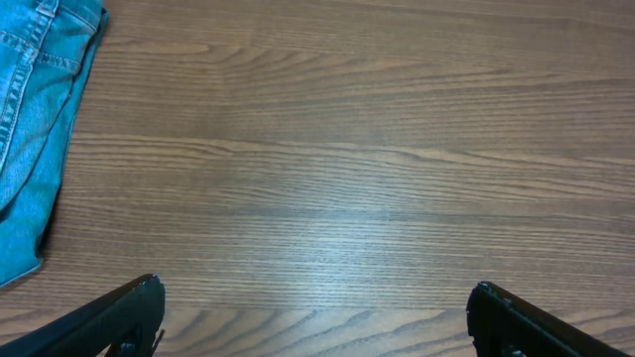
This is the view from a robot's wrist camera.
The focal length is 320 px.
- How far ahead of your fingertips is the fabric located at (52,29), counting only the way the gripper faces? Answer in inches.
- 10.0 inches
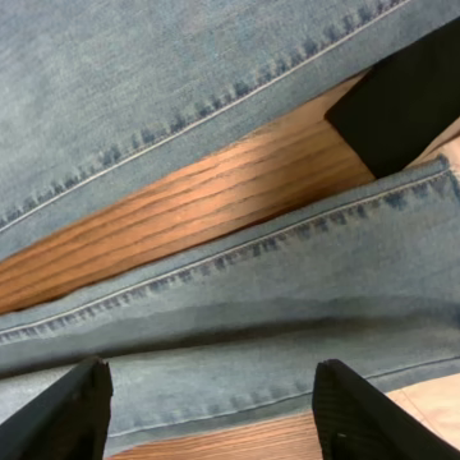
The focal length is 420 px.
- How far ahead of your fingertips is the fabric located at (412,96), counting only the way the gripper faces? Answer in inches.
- 6.9 inches
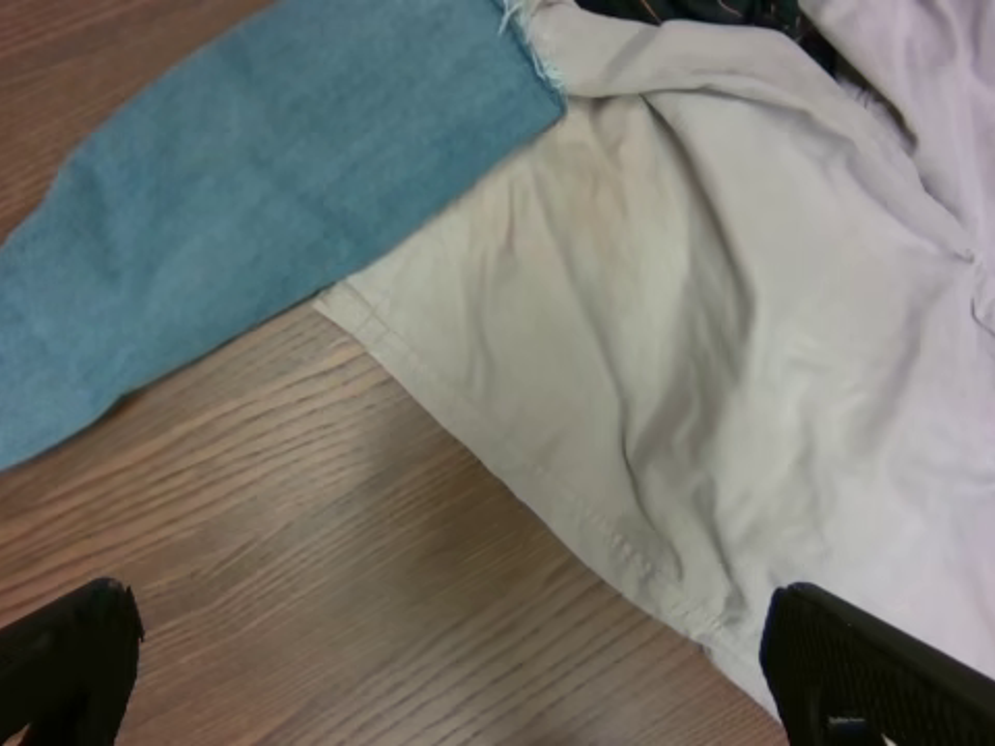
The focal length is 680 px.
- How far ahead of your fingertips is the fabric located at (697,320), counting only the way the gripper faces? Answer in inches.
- 9.8 inches
